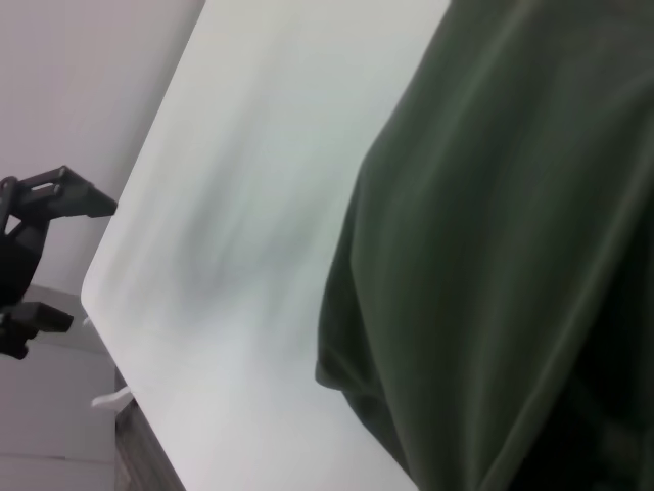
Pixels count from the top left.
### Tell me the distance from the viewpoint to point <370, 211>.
Approx. 34.4 cm.

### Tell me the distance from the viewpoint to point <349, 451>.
Approx. 34.0 cm.

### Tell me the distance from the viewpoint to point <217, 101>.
Approx. 59.8 cm.

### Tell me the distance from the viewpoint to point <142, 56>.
Approx. 69.7 cm.

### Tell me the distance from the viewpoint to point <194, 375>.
Approx. 48.1 cm.

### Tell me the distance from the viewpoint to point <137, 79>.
Approx. 70.2 cm.

